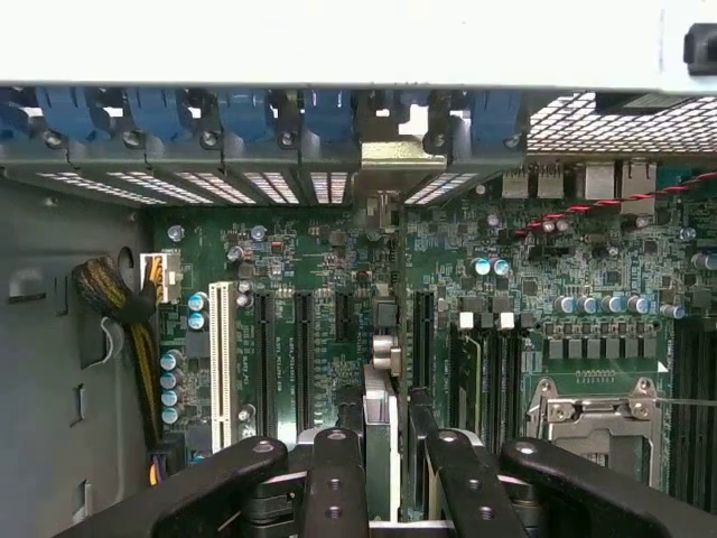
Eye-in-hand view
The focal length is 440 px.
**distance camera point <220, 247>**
0.223m

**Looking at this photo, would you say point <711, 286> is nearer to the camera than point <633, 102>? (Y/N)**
N

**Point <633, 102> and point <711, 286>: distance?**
0.199m

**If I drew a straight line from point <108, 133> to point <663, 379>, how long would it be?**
0.279m

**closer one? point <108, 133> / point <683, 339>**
Point <108, 133>

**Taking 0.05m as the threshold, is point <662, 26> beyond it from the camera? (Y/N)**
Y

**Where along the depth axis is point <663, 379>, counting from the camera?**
0.238m

